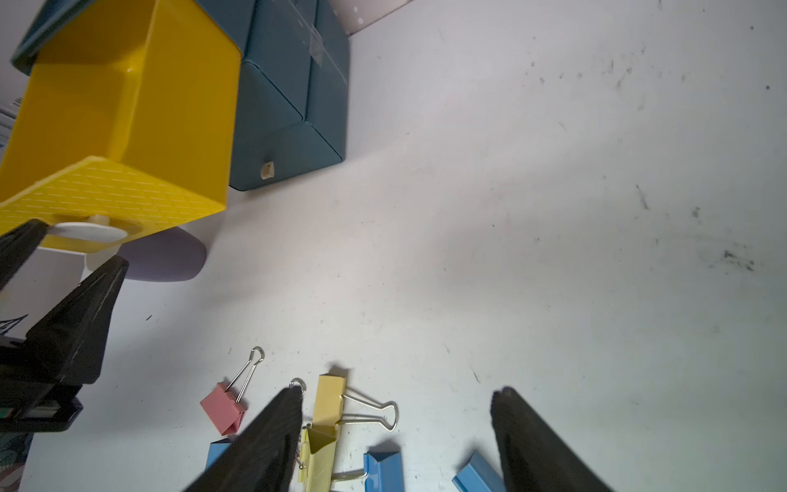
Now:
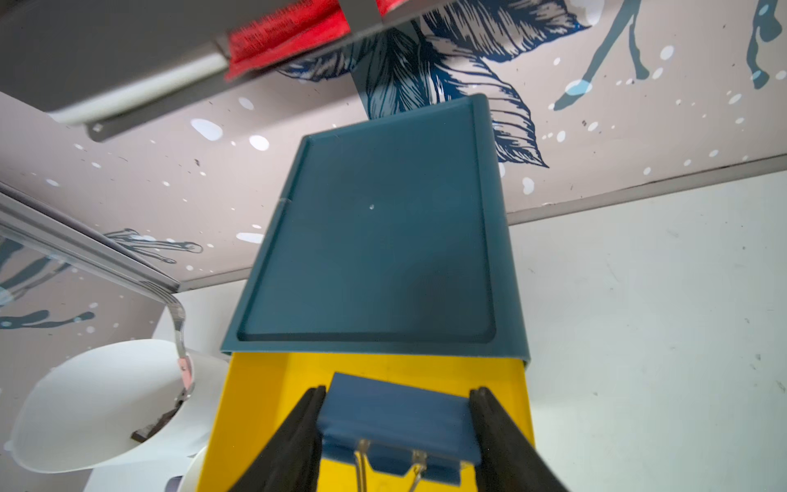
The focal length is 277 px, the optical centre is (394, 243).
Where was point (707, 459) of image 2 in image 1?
[473, 148]
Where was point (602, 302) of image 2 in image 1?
[428, 62]
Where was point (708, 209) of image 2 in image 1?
out of view
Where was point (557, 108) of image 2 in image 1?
out of view
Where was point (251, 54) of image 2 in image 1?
out of view
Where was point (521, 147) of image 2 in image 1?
out of view
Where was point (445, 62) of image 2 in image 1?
out of view
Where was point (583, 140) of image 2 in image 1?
out of view
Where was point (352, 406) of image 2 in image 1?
moved
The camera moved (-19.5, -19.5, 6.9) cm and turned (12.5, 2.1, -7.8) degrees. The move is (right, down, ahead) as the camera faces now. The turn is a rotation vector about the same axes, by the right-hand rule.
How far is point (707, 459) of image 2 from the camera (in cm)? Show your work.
Same point in image 1: (473, 148)
Lens distortion: small, but non-square pixels can throw off triangulation
Estimated depth ≈ 24.3 cm
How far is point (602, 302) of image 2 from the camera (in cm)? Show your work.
Same point in image 1: (428, 62)
Lens distortion: small, but non-square pixels can throw off triangulation
Estimated depth ≈ 33.0 cm
